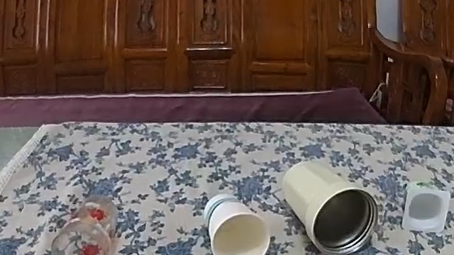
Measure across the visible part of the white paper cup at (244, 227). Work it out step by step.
Physical size ≈ 6.7 cm
Endpoints: (209, 237), (266, 222)
Apparent size = sqrt((266 - 209)^2 + (237 - 222)^2) = 59 px
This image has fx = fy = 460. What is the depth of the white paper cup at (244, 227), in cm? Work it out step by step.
Depth = focal length * physical size / apparent size = 460 * 6.7 / 59 = 52.2 cm
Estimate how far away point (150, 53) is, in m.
1.525
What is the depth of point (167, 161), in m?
0.793
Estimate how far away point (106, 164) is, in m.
0.770
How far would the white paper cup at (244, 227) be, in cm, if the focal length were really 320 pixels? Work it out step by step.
Depth = focal length * physical size / apparent size = 320 * 6.7 / 59 = 36.3 cm
